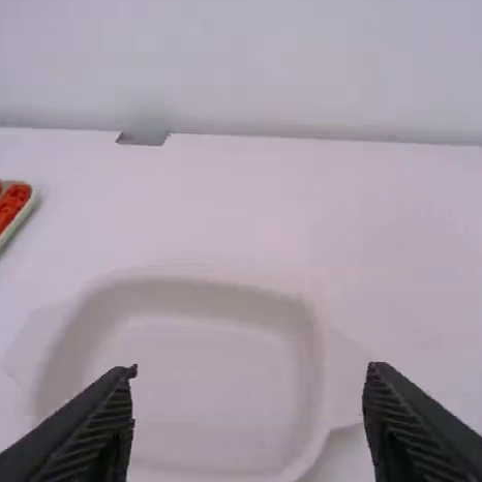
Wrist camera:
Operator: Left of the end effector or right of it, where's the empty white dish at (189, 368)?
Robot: Left
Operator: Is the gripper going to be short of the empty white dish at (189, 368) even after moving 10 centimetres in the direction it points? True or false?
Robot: True
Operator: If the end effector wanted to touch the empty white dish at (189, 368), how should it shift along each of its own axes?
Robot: Left 4.5 centimetres, down 14.4 centimetres, forward 15.7 centimetres
